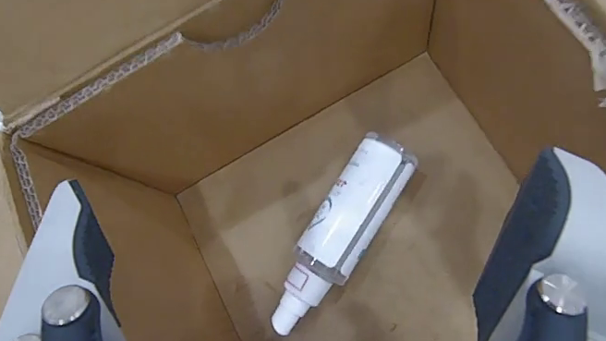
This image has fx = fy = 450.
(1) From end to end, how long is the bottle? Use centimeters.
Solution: 13.5
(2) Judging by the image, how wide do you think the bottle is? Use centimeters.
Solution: 3.9
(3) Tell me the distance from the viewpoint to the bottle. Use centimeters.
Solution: 27.0
